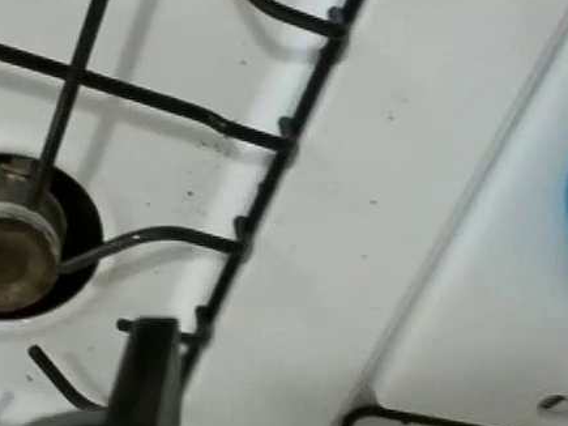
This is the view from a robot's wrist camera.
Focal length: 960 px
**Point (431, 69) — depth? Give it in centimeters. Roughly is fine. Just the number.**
48

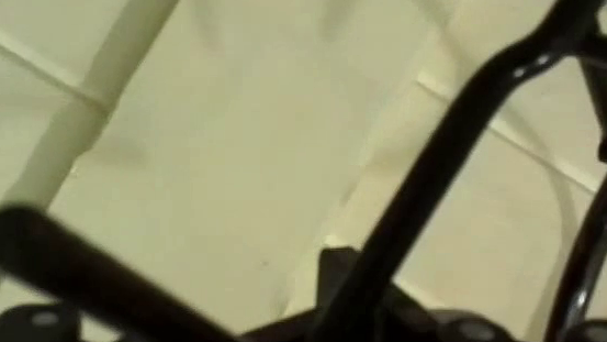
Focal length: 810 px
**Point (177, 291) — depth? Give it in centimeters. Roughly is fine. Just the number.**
30

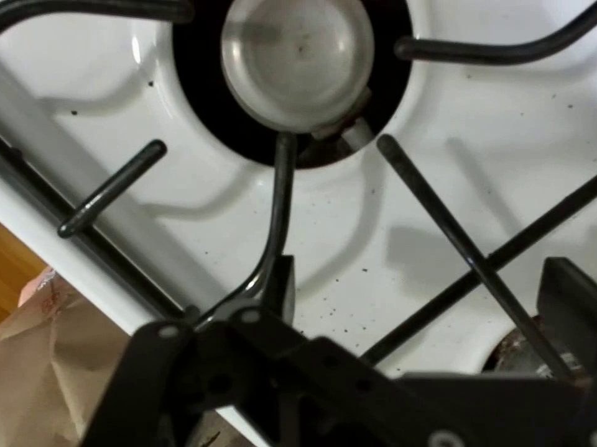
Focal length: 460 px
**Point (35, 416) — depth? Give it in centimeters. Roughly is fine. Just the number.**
39

